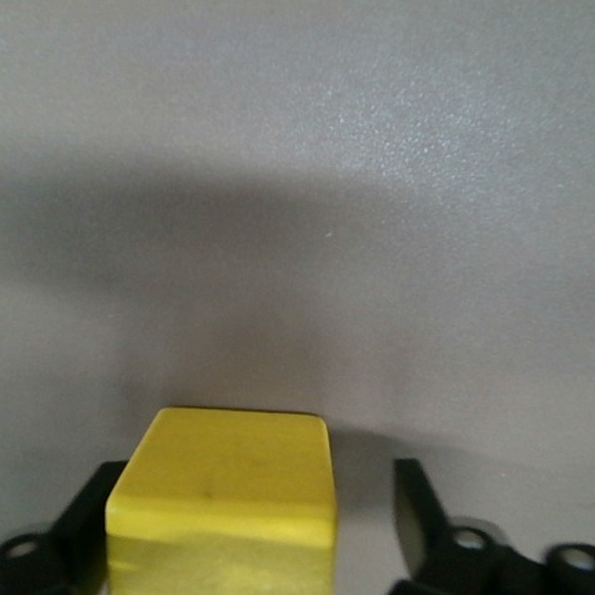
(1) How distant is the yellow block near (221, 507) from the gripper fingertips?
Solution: ~5.3 cm
